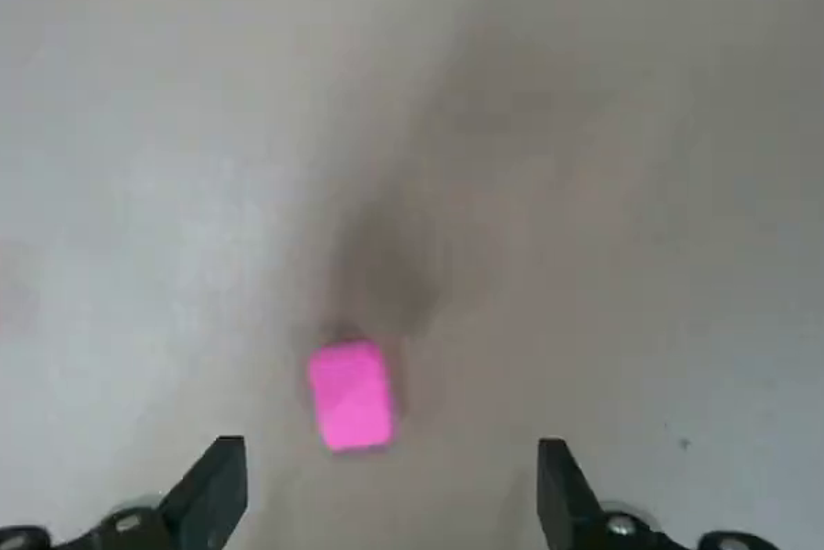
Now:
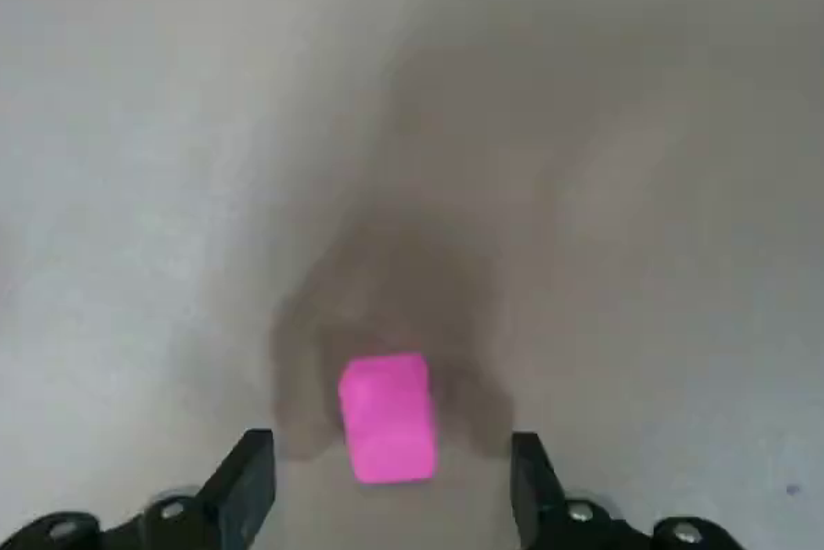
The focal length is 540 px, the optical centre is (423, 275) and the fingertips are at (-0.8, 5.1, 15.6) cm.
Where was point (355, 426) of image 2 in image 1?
[320, 402]
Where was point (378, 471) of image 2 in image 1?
[344, 440]
